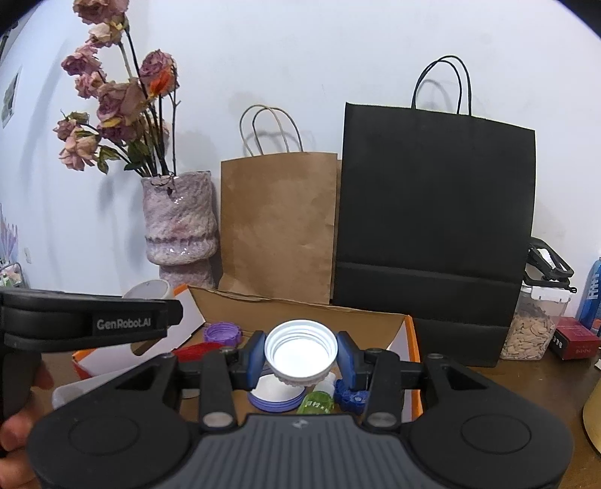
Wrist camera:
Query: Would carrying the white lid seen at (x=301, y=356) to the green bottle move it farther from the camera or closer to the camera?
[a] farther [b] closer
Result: [a] farther
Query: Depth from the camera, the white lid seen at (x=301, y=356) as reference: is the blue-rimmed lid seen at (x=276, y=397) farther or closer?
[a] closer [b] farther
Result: [b] farther
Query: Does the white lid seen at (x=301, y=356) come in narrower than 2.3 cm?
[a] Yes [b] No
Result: [b] No
